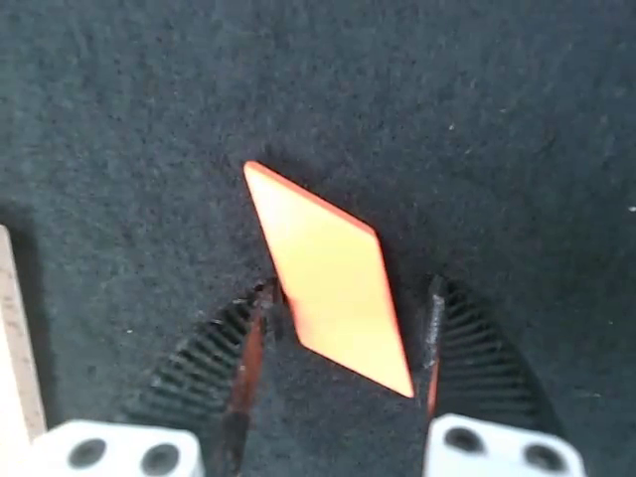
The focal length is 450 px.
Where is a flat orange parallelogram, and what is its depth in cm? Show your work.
Location: (329, 277)
Endpoints: (285, 294), (382, 261)
Size in pixels = sqrt((382 - 285)^2 + (294 - 261)^2) = 102 px
True size: about 2.8 cm
Depth = focal length * true size / size in pixels = 450 * 2.8 / 102 = 12.4 cm
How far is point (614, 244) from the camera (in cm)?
11.9
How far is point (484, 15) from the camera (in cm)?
9.8
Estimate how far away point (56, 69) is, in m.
0.103
